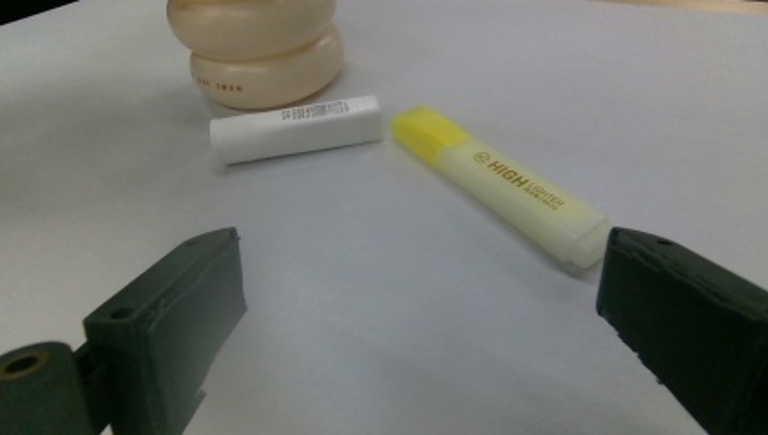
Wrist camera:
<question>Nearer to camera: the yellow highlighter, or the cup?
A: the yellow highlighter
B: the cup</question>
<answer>A: the yellow highlighter</answer>
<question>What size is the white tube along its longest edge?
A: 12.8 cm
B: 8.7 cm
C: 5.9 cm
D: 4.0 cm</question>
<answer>B: 8.7 cm</answer>
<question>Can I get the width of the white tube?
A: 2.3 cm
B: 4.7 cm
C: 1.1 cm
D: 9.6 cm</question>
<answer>A: 2.3 cm</answer>
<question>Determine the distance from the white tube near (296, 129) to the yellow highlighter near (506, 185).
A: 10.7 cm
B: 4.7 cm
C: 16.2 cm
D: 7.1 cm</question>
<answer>A: 10.7 cm</answer>
